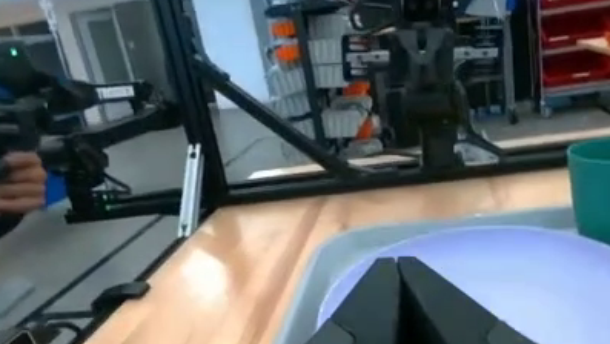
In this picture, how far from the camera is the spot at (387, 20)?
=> 0.588 m
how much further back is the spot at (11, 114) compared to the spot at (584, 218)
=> 0.206 m
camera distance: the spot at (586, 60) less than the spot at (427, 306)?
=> no
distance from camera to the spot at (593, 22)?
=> 4.076 m
